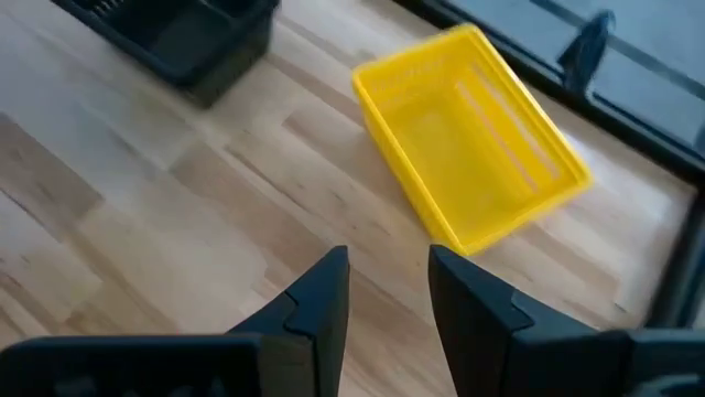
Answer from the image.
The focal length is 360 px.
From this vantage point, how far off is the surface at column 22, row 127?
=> 29.9 centimetres
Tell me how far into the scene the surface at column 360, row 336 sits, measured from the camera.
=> 26.3 centimetres
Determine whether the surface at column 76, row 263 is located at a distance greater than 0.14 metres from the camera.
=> yep
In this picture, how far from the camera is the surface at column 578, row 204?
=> 31.3 centimetres
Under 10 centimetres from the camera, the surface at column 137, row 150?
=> nope
